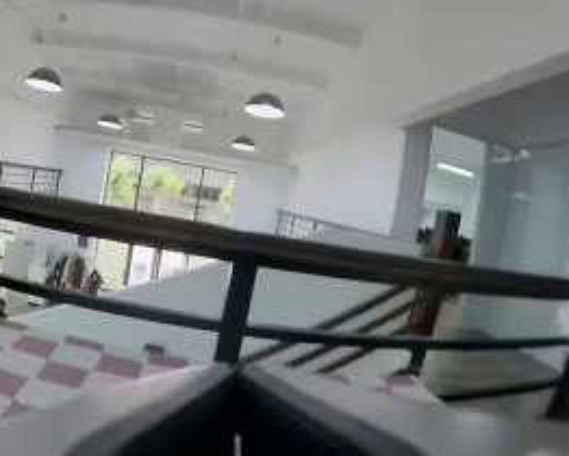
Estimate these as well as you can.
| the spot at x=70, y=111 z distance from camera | 4617 mm. |
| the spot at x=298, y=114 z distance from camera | 5380 mm. |
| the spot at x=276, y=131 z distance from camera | 5391 mm. |
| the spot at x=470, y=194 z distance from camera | 4294 mm. |
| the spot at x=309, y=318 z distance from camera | 2333 mm. |
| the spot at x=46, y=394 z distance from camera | 404 mm. |
